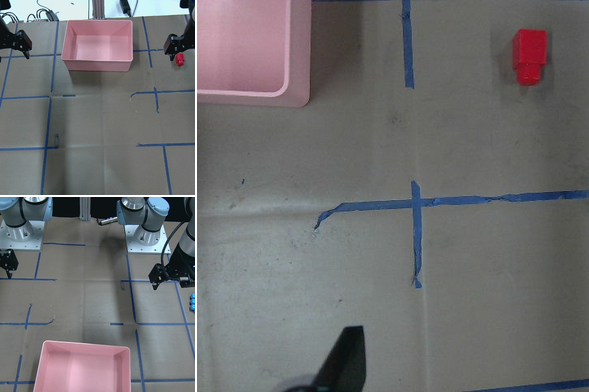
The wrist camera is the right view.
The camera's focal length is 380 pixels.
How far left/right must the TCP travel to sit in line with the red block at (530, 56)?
My estimate is 7.6 centimeters right.
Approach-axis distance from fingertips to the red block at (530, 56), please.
28.4 centimeters along the approach axis.
